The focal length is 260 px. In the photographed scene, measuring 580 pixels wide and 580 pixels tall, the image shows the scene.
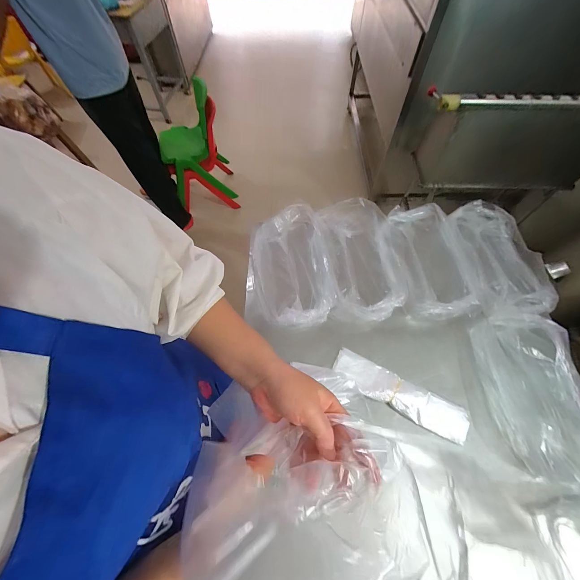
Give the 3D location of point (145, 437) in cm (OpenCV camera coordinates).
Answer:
(-11.7, 11.9, 21.0)

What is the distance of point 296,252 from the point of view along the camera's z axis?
2.599 ft

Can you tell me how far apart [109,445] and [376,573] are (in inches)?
8.39

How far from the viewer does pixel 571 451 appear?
1.751 ft

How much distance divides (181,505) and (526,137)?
5.272 ft

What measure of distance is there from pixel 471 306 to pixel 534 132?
0.968 m

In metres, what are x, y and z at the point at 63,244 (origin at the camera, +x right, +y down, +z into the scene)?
(-0.176, -0.035, 0.202)

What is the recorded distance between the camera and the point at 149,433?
0.217 metres

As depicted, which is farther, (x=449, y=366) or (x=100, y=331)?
(x=449, y=366)

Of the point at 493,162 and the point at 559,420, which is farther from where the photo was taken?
the point at 493,162

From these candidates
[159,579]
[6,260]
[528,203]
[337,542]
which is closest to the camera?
[6,260]

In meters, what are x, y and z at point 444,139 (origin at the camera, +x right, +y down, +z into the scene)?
(0.628, -0.613, 1.077)

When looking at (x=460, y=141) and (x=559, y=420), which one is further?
(x=460, y=141)

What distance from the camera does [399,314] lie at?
0.676 meters

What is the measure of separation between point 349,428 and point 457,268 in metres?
0.660

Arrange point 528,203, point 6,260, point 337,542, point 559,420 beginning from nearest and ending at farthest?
point 6,260, point 337,542, point 559,420, point 528,203

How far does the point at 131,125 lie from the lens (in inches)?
50.64

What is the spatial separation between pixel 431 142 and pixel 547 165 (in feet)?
1.708

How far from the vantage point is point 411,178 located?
1522 millimetres

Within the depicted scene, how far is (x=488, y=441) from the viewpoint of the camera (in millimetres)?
575

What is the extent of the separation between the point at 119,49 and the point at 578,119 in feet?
6.120

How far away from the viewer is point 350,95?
7.258 ft

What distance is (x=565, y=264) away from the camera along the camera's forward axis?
1245 millimetres
